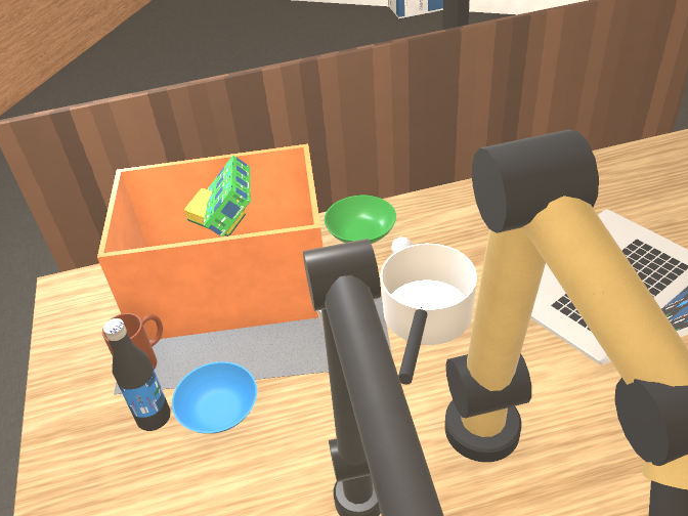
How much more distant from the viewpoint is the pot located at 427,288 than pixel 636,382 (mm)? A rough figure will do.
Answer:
655 millimeters
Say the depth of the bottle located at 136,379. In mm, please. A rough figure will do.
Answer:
1048 millimeters
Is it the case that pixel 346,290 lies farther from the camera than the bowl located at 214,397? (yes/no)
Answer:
no
